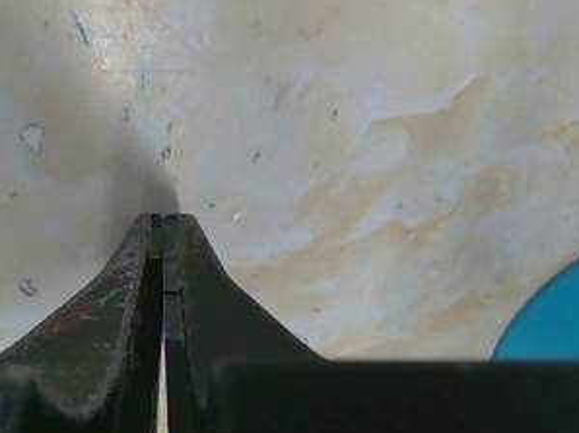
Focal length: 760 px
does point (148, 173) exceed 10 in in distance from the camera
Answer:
no
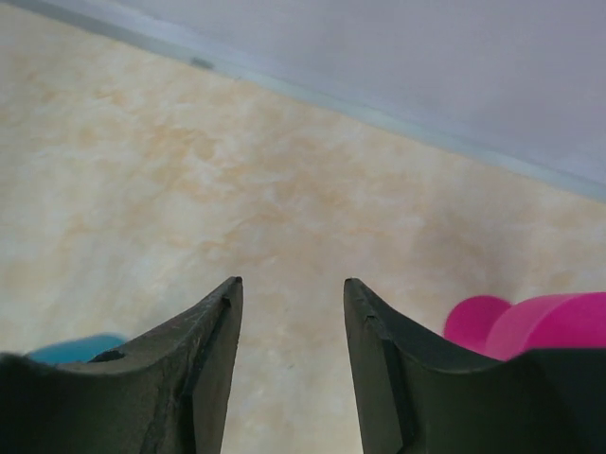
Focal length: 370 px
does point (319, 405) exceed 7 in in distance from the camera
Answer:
yes
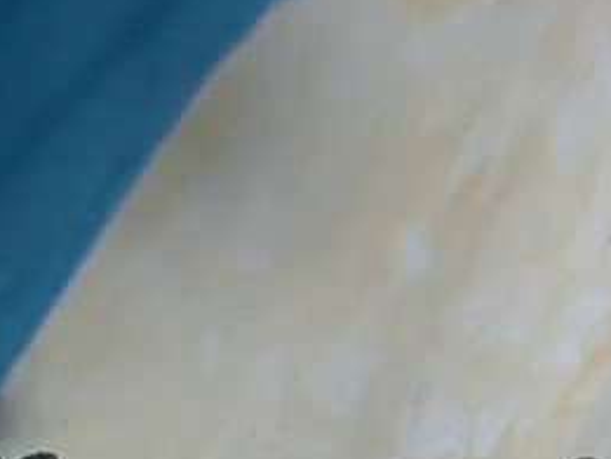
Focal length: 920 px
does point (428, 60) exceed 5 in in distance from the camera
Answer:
yes
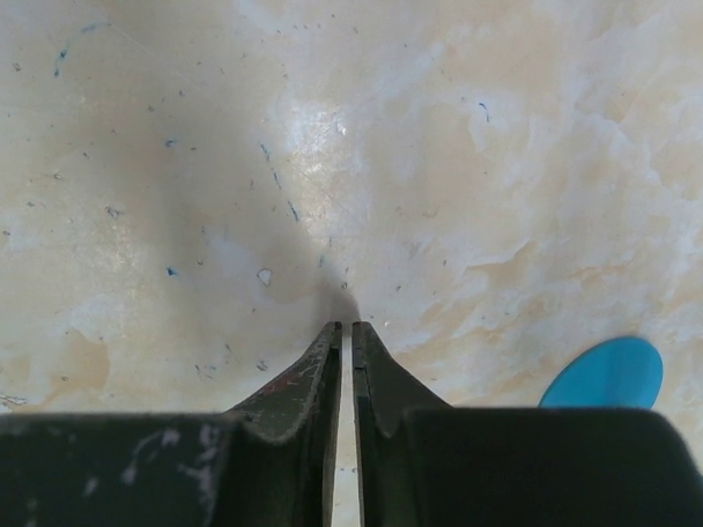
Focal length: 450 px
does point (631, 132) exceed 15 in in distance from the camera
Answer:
no
